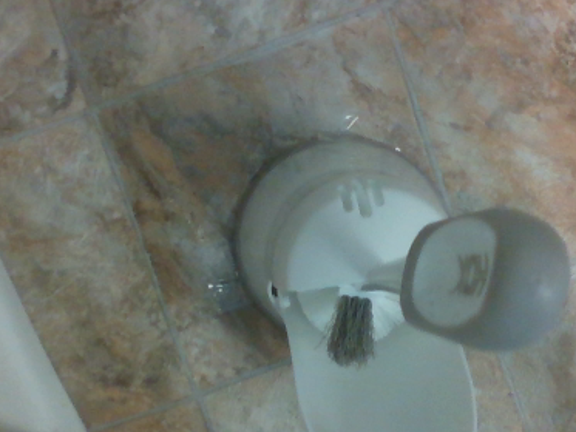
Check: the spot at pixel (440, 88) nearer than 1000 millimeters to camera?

yes

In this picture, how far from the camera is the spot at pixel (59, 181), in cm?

60.5 centimeters

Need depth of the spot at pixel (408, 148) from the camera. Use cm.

61.0 centimeters

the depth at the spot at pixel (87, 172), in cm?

60.5 centimeters

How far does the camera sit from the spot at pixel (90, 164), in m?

0.605 meters

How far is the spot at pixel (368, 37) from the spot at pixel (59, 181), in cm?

21.9 centimeters

